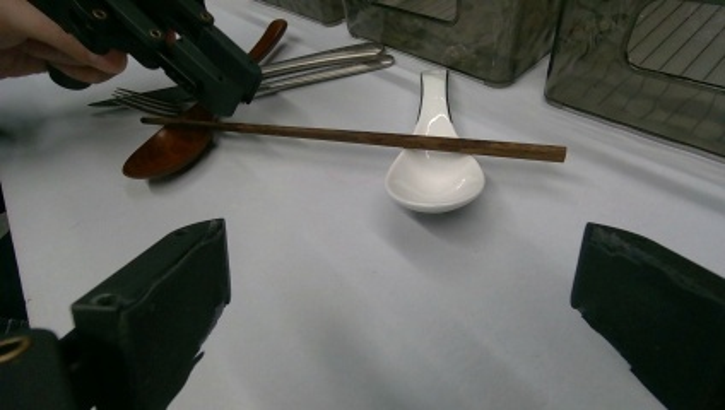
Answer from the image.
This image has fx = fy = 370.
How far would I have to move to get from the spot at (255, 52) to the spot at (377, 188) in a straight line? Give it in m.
0.17m
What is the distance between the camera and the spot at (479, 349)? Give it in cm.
13cm
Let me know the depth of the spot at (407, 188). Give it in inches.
7in
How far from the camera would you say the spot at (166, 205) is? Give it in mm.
205mm
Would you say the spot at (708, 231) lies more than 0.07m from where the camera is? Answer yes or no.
yes
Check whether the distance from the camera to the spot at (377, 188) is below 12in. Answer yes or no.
yes
